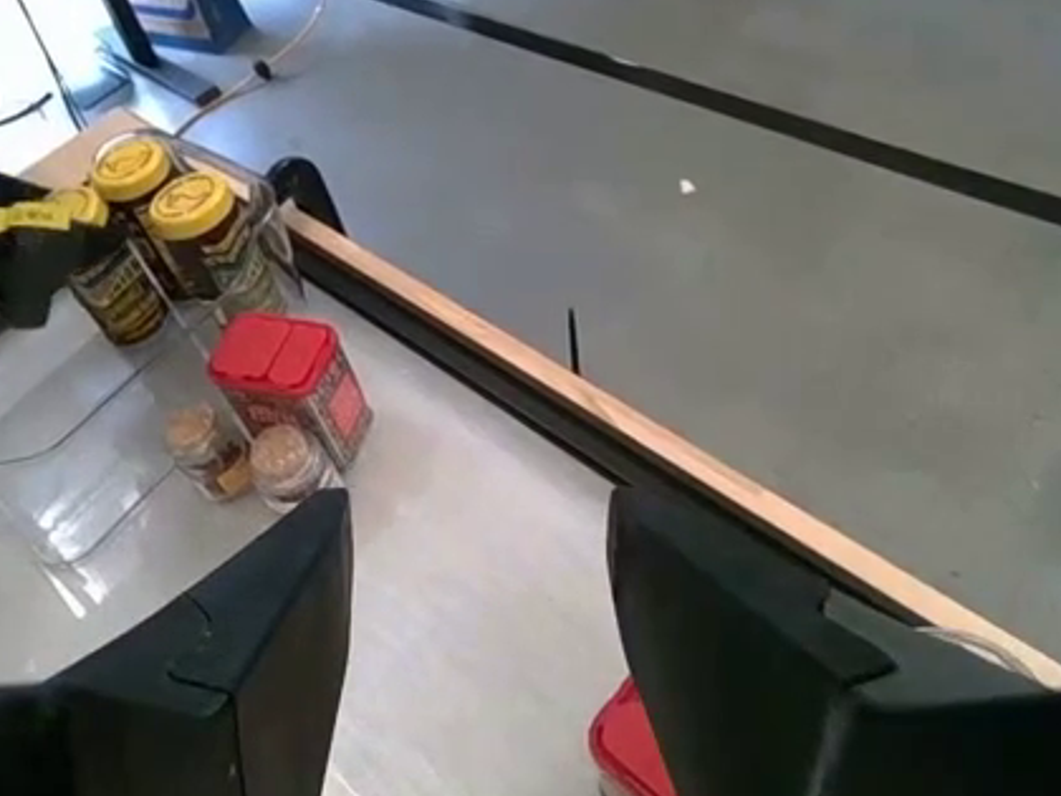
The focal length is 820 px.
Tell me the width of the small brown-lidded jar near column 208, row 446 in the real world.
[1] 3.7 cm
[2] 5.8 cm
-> 1
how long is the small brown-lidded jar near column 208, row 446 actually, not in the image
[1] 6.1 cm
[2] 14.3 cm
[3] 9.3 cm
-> 1
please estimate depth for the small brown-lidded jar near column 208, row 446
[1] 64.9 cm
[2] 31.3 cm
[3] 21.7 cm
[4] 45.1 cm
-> 4
